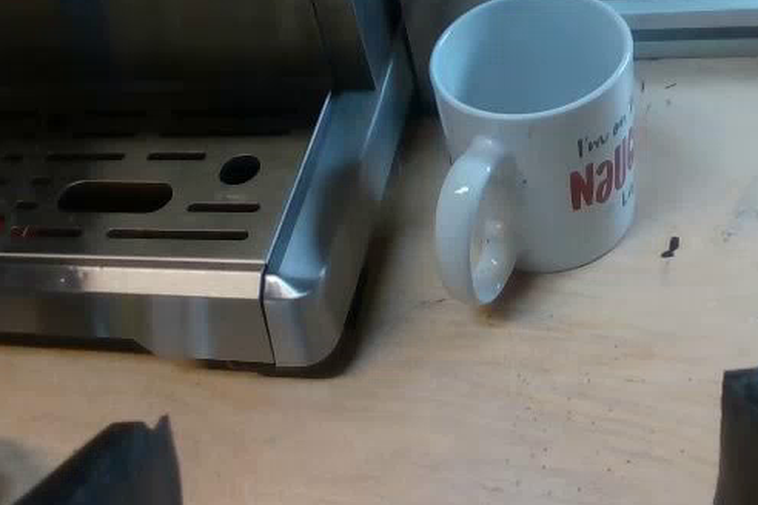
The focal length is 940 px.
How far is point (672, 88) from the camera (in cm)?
48.8
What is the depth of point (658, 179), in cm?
44.9
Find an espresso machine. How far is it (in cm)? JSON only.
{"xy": [164, 74], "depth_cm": 47.1}
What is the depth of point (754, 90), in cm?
47.5
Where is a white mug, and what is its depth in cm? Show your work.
Position in the image: (533, 68)
Edges: (451, 149), (634, 144)
Size in pixels = sqrt((634 - 451)**2 + (149 - 144)**2) = 183 px
Real size ~ 7.6 cm
Distance from the camera = focal length * real size / size in pixels = 940 * 7.6 / 183 = 39.0 cm
